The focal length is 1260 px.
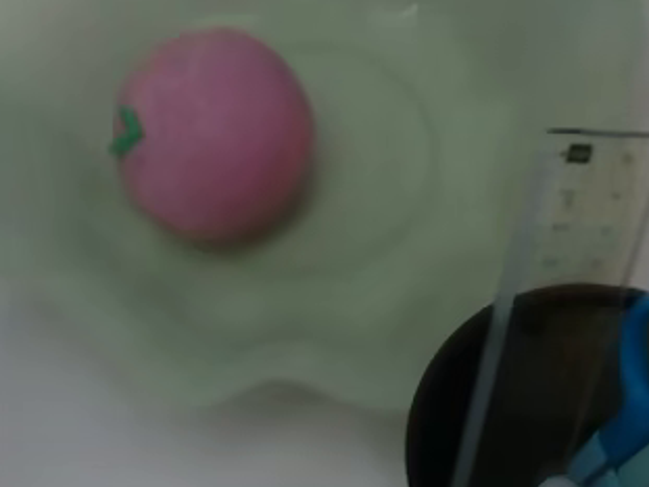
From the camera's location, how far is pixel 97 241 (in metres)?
0.40

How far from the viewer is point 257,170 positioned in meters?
0.38

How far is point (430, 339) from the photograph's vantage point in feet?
1.21

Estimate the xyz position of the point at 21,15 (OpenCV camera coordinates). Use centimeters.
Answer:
(-9.7, -7.3, 41.2)

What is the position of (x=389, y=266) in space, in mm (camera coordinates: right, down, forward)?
(21, 7, 409)

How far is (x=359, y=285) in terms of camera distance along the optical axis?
0.41 m

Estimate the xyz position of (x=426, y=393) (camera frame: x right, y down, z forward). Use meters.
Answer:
(0.023, 0.034, 0.287)

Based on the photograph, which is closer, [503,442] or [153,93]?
[503,442]

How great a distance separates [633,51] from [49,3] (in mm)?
189

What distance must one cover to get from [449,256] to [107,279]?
4.29 inches

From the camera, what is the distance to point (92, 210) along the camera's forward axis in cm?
40.8

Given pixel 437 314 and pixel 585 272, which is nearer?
pixel 585 272

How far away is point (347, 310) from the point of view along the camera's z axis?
40.3 centimetres

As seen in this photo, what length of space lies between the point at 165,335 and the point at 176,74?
7.8 cm

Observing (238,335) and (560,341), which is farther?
(238,335)

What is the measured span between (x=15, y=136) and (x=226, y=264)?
77 mm

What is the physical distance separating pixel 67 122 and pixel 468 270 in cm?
14.0

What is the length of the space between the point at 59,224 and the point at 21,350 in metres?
0.05

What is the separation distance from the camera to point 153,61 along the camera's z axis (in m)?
0.39

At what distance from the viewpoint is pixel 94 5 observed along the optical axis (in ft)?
1.41

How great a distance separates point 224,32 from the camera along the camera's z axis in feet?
1.28
